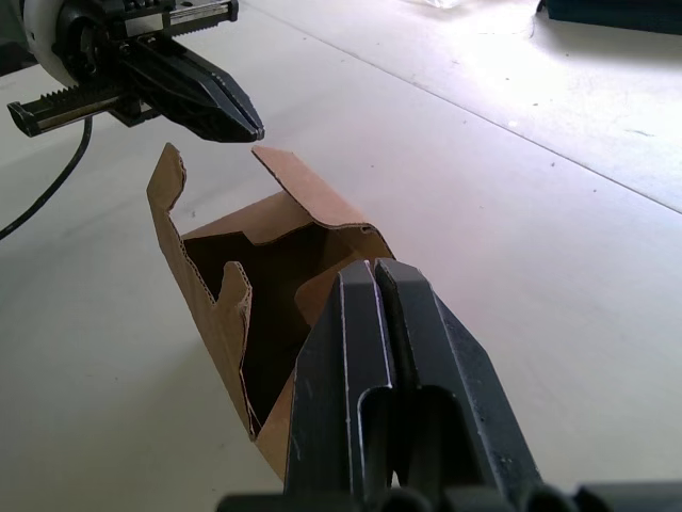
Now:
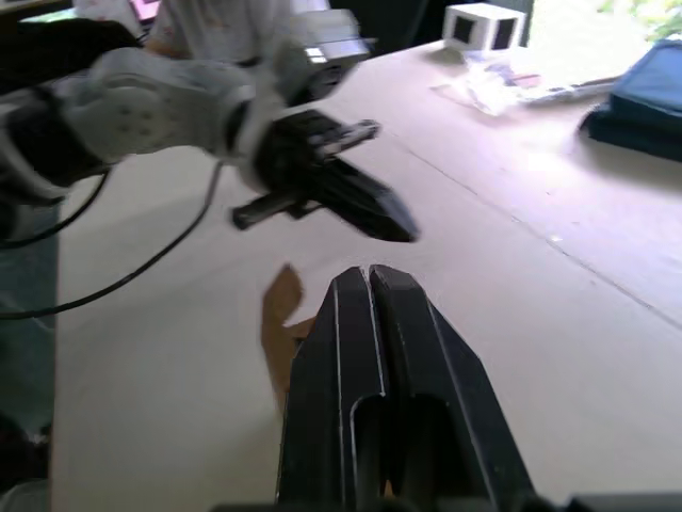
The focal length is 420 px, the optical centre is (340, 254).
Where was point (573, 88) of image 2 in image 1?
out of view
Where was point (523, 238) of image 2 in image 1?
[478, 128]
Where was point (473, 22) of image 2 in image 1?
out of view
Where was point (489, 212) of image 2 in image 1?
[440, 106]
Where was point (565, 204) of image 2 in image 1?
[523, 88]
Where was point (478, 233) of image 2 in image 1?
[428, 128]
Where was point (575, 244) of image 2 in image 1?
[536, 128]
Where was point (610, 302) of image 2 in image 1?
[574, 181]
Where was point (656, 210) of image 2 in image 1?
[624, 83]
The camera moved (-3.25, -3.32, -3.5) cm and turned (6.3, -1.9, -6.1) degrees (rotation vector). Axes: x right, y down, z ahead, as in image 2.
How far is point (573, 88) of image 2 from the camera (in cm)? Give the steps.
In image 1: out of view, so can't triangulate
Estimated depth ~ 50.0 cm
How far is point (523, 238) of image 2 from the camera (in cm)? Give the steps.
In image 1: (478, 128)
Lens distortion: small
With the camera's turn undone = (478, 128) rotated by (-6.3, 1.9, 6.1) degrees = (500, 191)
Disparity in y = 191 - 238 = -47 px
Pixels from centre = 191 - 254 = -63 px
Depth = (focal length * move down - pixels from centre * move ahead) / disparity = (420 * (-3.32) - (-63) * (-3.5)) / (-47) = (-1394.4 - 220.5) / (-47) = -1614.9 / (-47) = 34.4 cm
